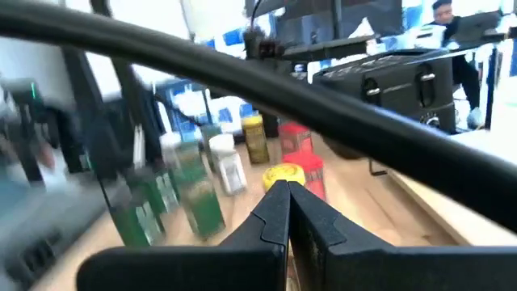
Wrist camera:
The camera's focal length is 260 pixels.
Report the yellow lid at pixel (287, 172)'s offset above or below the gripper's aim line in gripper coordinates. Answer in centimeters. 7.8 cm down
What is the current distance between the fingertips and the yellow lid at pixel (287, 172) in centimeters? 19.4 cm
